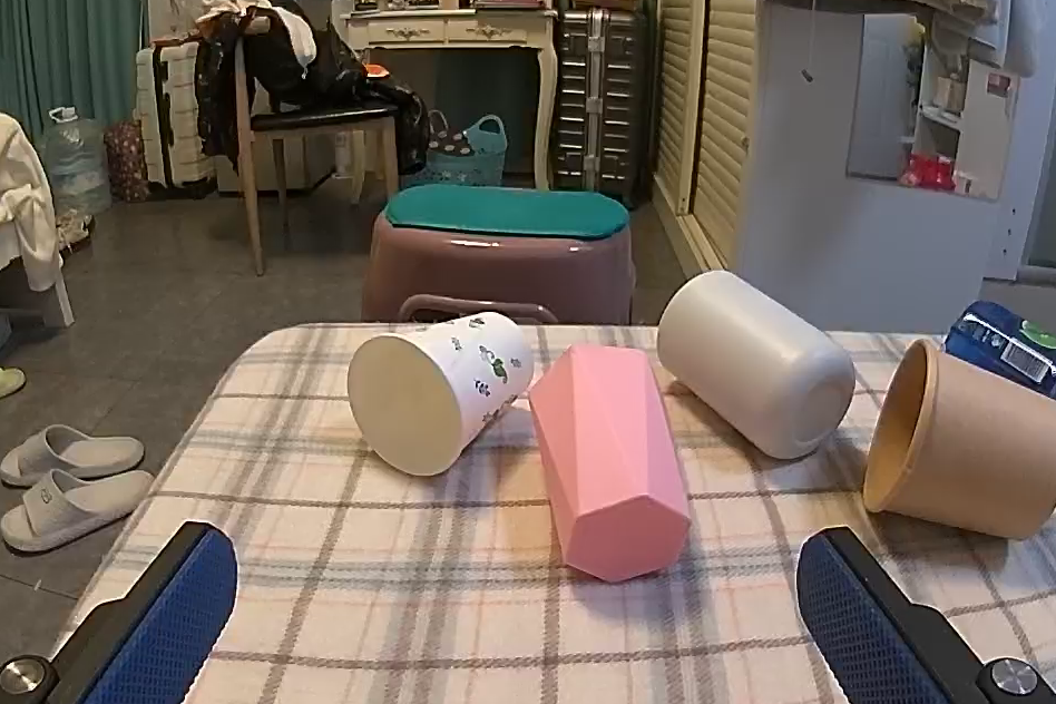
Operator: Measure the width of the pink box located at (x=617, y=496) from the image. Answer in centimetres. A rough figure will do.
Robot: Somewhere near 5 cm.
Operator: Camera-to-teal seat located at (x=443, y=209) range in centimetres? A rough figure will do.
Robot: I'd estimate 86 cm.
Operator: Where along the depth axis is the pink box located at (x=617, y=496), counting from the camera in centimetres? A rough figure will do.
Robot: Maybe 25 cm.
